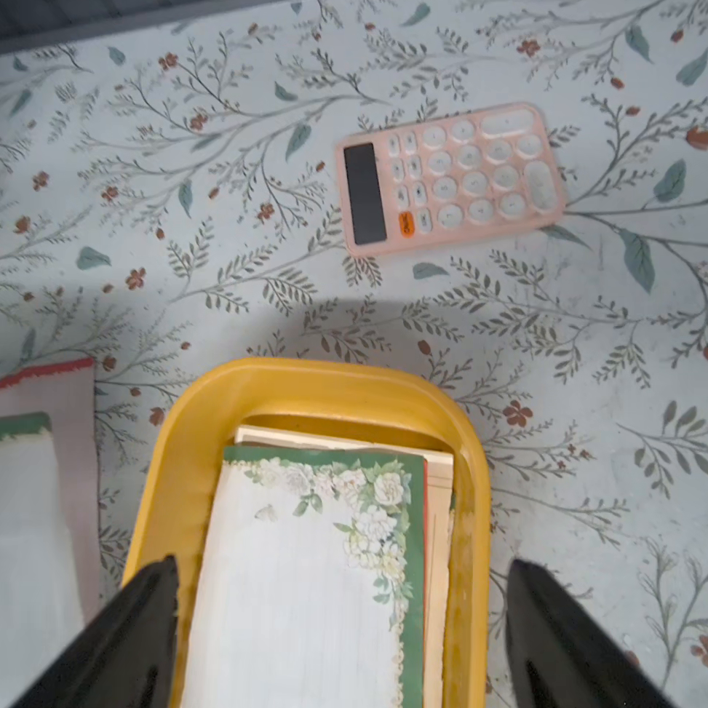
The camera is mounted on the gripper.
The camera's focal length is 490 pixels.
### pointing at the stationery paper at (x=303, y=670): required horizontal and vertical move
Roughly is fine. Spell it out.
Left by two centimetres, then down by eighteen centimetres.

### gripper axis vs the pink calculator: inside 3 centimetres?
Nope.

